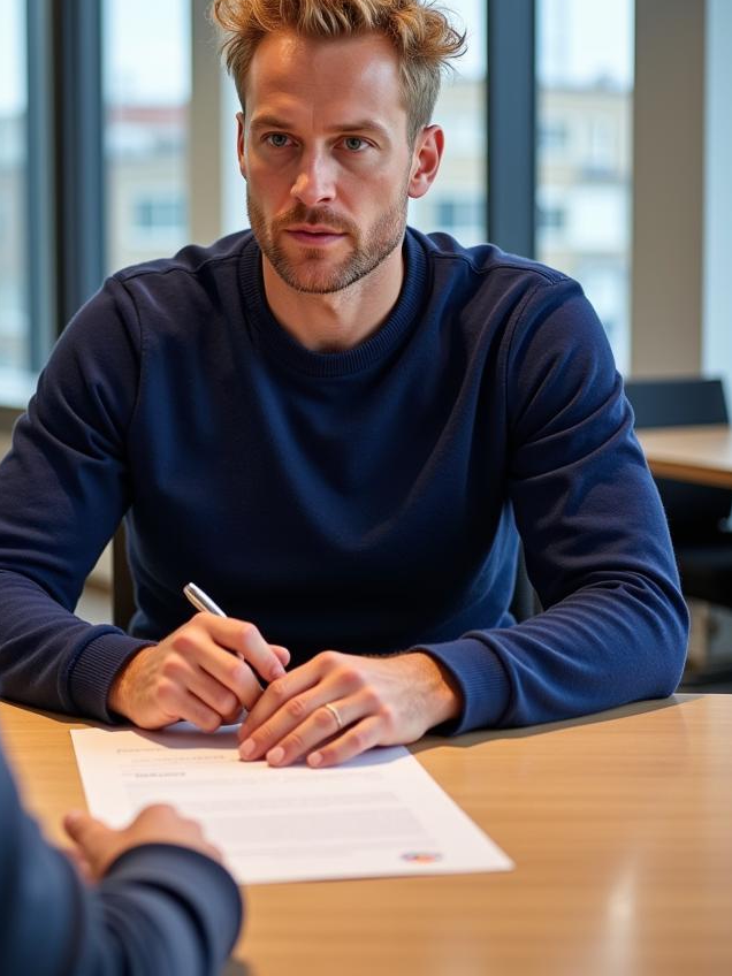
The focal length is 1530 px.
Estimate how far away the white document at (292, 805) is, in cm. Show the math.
Opposite edges: (73, 730), (511, 865)
Physical span ≈ 33.8 cm
Span in the image = √((511 - 73)² + (865 - 730)²) = 458 px
Distance = focal length × physical span / span in the image = 1530 × 33.8 / 458 = 112.9 cm
